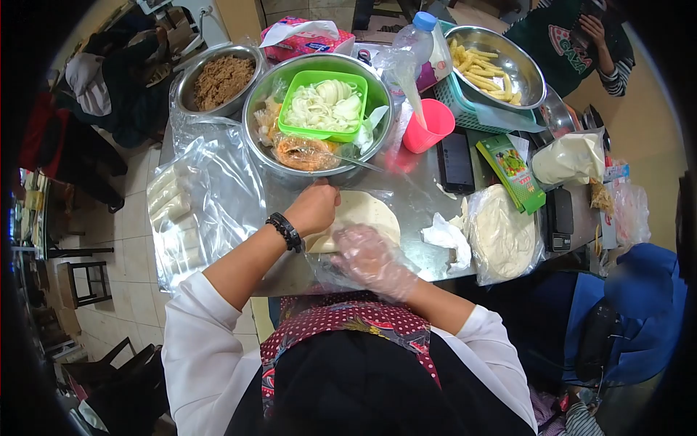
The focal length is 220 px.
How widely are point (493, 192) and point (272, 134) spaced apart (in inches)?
18.00

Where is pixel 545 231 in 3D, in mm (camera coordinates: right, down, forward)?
(509, 11, 427)

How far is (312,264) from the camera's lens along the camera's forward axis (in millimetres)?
384

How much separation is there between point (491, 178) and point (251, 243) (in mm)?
513

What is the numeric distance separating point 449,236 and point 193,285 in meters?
0.434

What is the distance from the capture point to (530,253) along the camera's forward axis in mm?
410

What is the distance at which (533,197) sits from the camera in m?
0.373

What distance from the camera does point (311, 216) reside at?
0.320 meters

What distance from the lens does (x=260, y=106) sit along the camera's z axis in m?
0.367

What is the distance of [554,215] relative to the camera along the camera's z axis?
15.71 inches

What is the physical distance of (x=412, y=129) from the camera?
1.354ft

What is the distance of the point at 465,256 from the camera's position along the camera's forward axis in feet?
1.293

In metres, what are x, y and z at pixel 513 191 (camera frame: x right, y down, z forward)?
(0.348, -0.078, 0.387)

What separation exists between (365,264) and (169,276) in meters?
0.372

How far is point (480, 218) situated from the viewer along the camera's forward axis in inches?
15.77

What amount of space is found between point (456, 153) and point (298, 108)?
335mm

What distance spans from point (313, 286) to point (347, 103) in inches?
13.60

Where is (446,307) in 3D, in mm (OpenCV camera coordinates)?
(155, 133, 328)
